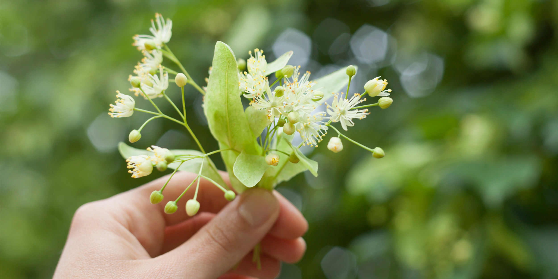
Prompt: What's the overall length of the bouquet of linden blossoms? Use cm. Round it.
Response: 12

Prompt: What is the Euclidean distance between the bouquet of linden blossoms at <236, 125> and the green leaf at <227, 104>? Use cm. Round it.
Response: 1

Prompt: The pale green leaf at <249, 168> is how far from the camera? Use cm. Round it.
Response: 16

